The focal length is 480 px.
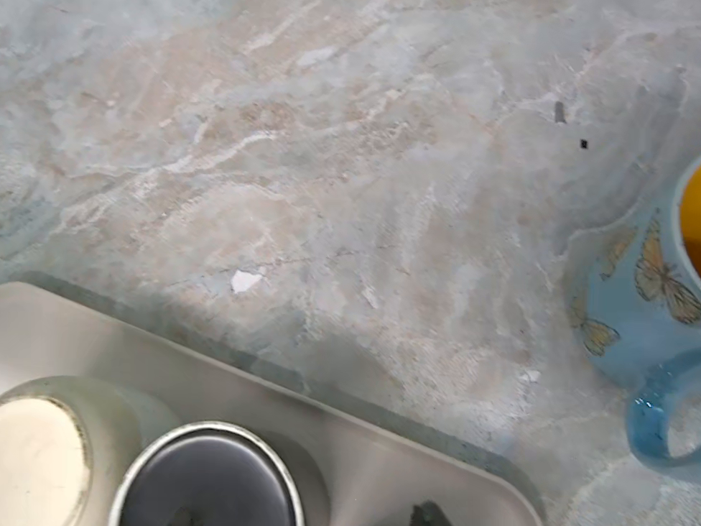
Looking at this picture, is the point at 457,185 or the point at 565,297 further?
the point at 457,185

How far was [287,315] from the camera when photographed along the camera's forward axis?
0.314m

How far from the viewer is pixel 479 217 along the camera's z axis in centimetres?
33.3

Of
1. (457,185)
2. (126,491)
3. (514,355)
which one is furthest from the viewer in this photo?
(457,185)

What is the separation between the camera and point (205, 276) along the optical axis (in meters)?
0.325

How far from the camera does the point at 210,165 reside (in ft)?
1.163

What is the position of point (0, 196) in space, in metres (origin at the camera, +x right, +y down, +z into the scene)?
(-0.275, -0.049, 0.353)

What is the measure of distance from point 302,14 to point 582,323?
30.3cm

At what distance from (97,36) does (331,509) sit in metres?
0.402

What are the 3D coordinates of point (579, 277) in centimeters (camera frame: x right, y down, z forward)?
(13.9, 0.8, 31.8)

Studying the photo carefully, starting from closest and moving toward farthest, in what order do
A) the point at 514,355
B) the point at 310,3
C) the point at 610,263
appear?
the point at 610,263 → the point at 514,355 → the point at 310,3

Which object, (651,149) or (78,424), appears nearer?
(78,424)

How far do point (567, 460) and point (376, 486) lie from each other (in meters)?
0.105

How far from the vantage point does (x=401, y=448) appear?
283 millimetres

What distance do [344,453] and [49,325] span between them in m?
0.212

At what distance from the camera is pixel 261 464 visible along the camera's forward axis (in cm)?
19.3

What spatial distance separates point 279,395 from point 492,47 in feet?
0.940

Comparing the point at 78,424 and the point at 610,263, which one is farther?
the point at 610,263

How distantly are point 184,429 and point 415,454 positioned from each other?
0.140 m

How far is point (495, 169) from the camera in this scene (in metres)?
0.345

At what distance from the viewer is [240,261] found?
328 mm

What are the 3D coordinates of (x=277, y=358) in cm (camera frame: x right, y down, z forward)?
(-4.7, 5.6, 30.6)

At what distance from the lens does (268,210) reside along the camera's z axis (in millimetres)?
340
